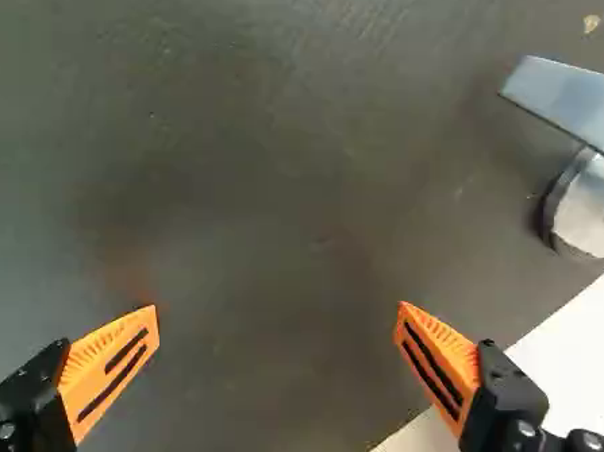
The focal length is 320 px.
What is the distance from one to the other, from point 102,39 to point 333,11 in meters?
0.09

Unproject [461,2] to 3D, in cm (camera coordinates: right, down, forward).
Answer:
(7.2, -10.2, 15.8)

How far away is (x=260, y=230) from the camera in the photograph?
0.551ft

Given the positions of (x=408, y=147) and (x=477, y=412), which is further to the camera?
(x=408, y=147)

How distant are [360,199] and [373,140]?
0.102 feet

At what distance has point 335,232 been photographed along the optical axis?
0.18 metres

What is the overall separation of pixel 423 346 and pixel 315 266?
0.222 feet

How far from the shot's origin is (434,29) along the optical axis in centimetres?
15.8

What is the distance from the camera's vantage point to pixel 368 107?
0.532 feet

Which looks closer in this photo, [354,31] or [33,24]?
[33,24]

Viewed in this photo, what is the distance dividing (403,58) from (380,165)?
5.0cm

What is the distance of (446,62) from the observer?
0.549 ft

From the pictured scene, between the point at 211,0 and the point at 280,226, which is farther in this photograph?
the point at 280,226

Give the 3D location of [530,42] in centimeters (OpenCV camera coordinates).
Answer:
(11.6, -9.4, 17.9)

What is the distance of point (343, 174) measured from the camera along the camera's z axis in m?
0.17

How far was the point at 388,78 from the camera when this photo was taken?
160 mm

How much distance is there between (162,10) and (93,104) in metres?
0.04

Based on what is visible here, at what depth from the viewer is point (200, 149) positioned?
0.14m

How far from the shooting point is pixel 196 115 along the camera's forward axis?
0.14 meters

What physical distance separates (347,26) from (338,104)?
0.103ft

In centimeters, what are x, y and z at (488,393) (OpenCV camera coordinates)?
(6.6, 5.9, 11.8)
